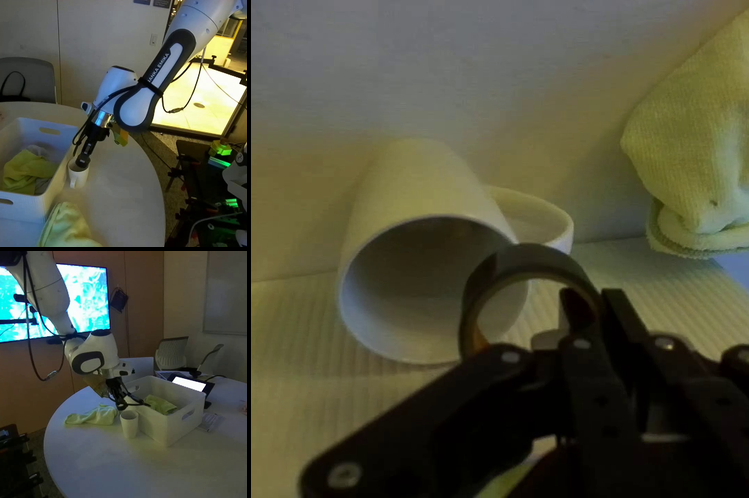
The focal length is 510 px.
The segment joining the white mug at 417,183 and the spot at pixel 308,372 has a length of 112 millimetres.
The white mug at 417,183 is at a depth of 222 millimetres.
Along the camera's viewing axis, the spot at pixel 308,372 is 252 millimetres out.
